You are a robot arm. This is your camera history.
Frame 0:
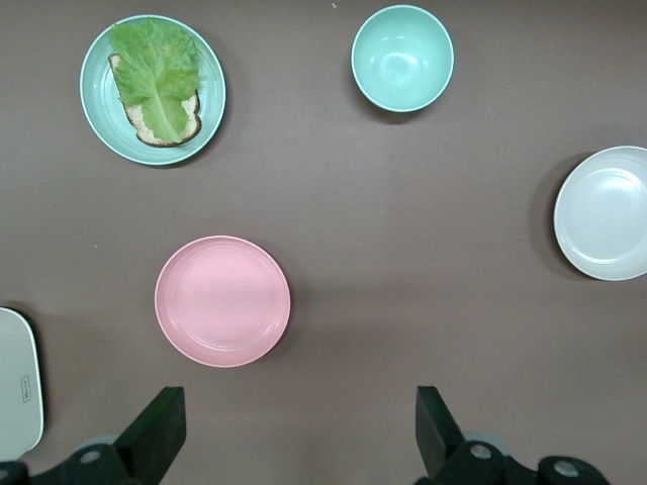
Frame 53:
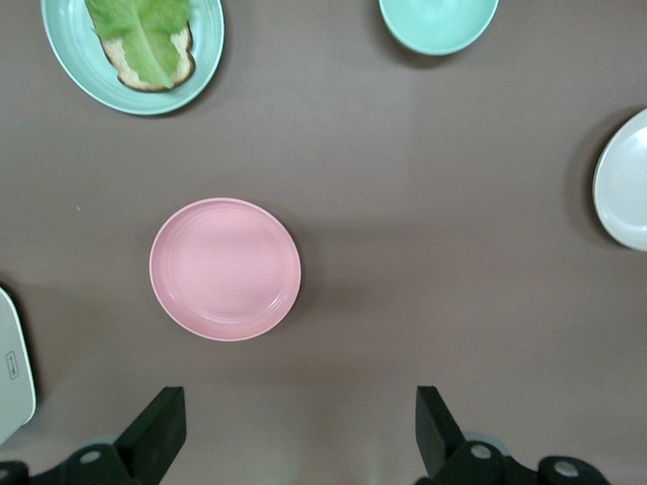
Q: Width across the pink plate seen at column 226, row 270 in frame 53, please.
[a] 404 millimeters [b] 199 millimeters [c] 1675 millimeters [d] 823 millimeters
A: b
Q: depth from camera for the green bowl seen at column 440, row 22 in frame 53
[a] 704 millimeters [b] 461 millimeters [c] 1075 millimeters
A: b
